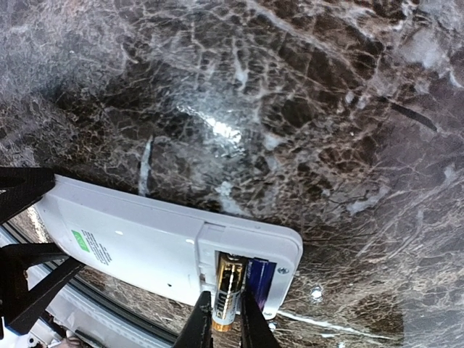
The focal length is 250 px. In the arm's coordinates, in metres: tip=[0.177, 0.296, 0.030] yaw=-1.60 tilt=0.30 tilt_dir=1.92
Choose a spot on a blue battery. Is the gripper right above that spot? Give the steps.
Blue battery: at (259, 270)
Where the gripper would land: (236, 268)
Error right in the picture ≈ 0.011 m
Error up in the picture ≈ 0.022 m
Picture right, in the arm's axes = (cos(yaw), sin(yaw)) = (cos(-1.60), sin(-1.60)) = (-0.029, -1.000)
Picture up, in the arm's axes = (-sin(yaw), cos(yaw)) = (1.000, -0.029)
Move = error right × picture right + error up × picture up = 0.011 × (-0.029, -1.000) + 0.022 × (1.000, -0.029) = (0.022, -0.012) m
Target = tip + move = (0.177, 0.296) + (0.022, -0.012) = (0.199, 0.284) m
Distance to move = √(0.022² + (-0.012)²) = 0.025 m
Lined up (within 0.02 m)? 0.025 ≥ 0.02, so no
